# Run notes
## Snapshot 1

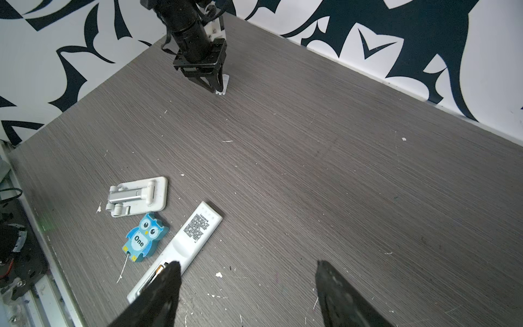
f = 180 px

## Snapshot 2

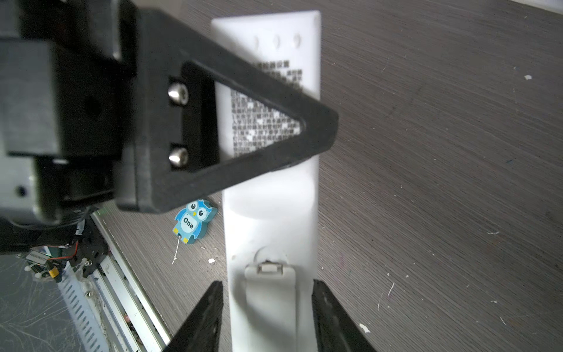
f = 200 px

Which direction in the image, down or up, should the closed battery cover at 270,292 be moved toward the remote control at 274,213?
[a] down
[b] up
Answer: b
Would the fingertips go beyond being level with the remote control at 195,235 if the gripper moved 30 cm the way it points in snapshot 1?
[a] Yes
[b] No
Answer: a
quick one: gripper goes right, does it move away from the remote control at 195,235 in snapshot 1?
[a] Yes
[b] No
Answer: a
